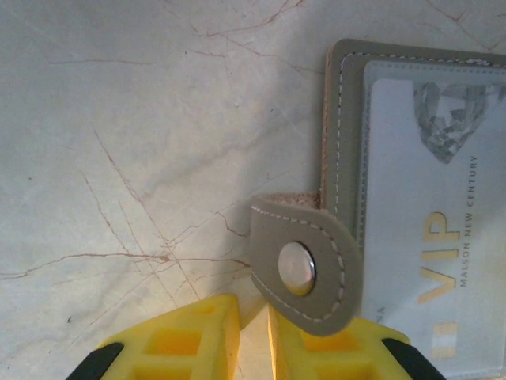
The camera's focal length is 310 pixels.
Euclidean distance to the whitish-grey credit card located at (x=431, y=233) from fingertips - 2.2 inches
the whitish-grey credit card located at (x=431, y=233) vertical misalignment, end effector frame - up by 0.9 inches
